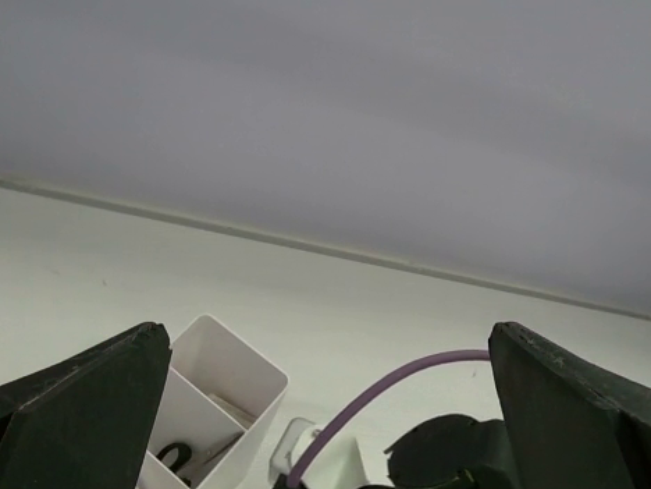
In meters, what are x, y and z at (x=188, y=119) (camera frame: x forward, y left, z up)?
(0.707, 0.173, 0.158)

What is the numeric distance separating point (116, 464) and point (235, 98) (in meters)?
0.625

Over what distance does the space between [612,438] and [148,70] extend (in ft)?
2.237

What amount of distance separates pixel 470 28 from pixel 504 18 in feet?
0.137

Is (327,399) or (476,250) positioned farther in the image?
(476,250)

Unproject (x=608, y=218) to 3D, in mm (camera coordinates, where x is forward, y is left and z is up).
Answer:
(856, -456, 43)

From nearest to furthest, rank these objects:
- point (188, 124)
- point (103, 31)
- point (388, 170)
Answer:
point (103, 31)
point (188, 124)
point (388, 170)

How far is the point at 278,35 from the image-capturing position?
0.655 m

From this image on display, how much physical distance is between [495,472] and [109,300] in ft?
1.535

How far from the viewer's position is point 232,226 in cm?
79.6

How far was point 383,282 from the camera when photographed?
2.574 feet

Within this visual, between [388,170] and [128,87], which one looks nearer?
[128,87]

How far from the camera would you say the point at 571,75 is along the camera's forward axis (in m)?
0.710

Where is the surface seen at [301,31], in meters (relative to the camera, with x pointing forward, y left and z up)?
(0.654, 0.028, 0.250)

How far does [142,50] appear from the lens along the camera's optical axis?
653 mm

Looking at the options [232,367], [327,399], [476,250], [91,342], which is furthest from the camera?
[476,250]

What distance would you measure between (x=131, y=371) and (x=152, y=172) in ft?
2.157

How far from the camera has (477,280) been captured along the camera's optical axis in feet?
2.927

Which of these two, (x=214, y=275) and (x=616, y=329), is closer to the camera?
(x=214, y=275)

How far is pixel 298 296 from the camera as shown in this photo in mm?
699

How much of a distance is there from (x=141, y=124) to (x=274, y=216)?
21.7 centimetres

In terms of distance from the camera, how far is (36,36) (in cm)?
63.5

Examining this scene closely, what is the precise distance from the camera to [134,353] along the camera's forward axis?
0.423 feet
